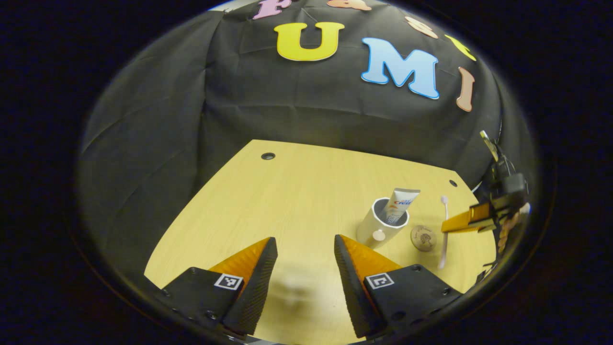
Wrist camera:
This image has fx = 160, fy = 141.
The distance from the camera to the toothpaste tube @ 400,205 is 222 millimeters.
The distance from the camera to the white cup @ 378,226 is 248 millimeters.
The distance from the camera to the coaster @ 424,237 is 297 millimeters.
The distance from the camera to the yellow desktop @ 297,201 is 420 millimeters.
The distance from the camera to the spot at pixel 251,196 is 420 millimeters.
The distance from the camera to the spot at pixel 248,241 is 295 millimeters.
